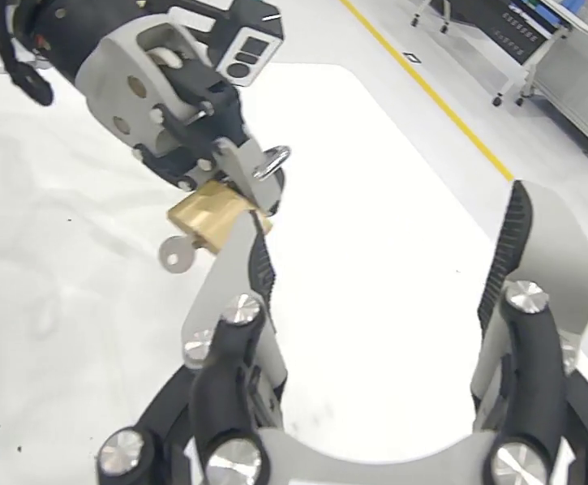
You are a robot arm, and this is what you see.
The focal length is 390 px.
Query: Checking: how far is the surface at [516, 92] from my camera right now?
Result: Maybe 2699 mm.
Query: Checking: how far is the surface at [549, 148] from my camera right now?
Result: Maybe 2309 mm.
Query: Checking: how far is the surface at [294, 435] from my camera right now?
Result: Maybe 299 mm.
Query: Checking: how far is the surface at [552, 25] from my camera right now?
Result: Maybe 2162 mm.
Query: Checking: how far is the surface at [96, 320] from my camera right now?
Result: Maybe 318 mm.
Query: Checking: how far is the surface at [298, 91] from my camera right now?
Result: Maybe 555 mm.
